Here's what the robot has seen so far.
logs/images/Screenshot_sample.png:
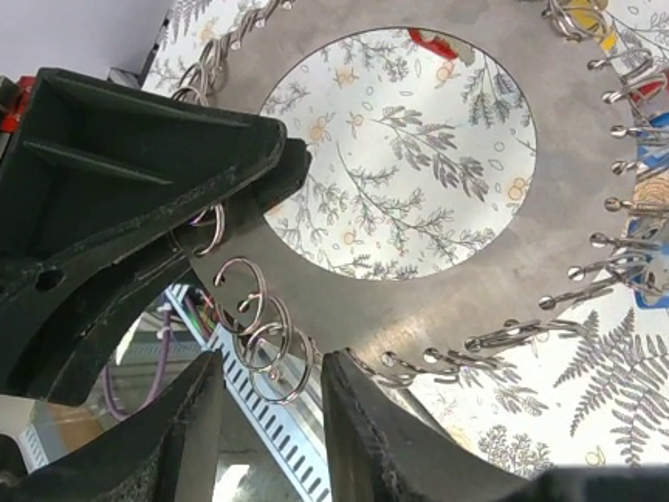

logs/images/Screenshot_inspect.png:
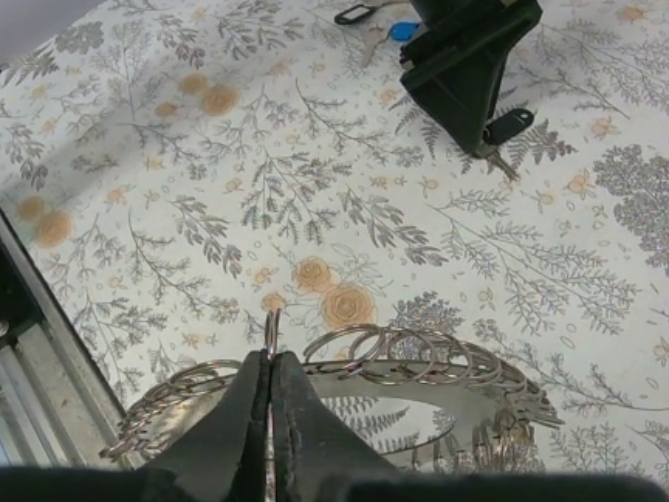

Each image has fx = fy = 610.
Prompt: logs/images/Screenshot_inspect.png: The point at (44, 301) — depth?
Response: 50.7cm.

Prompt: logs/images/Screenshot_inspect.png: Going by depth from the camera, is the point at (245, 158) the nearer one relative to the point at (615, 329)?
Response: No.

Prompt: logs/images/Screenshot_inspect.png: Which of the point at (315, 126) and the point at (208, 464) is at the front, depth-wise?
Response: The point at (208, 464).

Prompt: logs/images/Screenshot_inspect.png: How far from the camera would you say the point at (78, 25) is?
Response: 69.1cm.

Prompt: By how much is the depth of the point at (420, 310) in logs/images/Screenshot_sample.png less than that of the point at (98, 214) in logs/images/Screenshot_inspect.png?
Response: 37.8cm.

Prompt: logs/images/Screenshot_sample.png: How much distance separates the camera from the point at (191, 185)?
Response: 17.3cm.

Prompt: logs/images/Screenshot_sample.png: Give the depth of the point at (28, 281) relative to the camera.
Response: 16.2cm.

